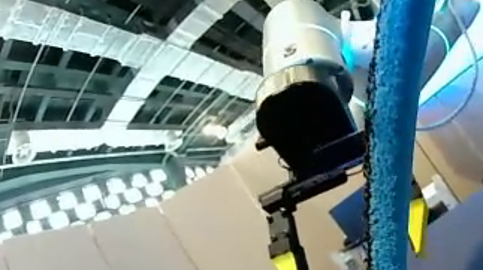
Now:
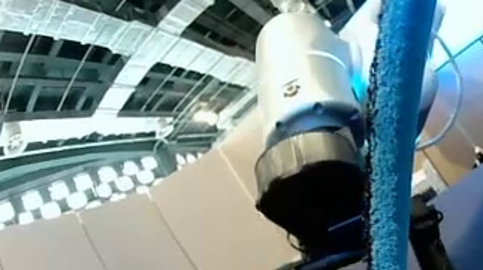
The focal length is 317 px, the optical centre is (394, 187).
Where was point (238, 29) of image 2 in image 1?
[246, 42]
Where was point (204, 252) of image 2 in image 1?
[214, 266]
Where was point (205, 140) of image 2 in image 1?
[214, 154]
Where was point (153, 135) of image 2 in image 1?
[162, 147]
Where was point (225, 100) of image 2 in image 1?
[233, 114]
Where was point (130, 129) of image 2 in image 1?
[140, 141]
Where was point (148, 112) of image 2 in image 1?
[157, 125]
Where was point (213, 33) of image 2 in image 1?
[222, 47]
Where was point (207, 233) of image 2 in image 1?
[217, 247]
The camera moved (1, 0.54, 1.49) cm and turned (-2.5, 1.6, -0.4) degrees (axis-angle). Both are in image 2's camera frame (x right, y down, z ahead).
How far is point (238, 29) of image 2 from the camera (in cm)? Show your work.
Same point in image 1: (246, 42)
Lens distortion: too large to triangulate
Depth ≈ 533.7 cm
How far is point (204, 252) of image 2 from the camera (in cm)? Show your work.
Same point in image 1: (214, 266)
Lens distortion: too large to triangulate
Depth ≈ 215.1 cm
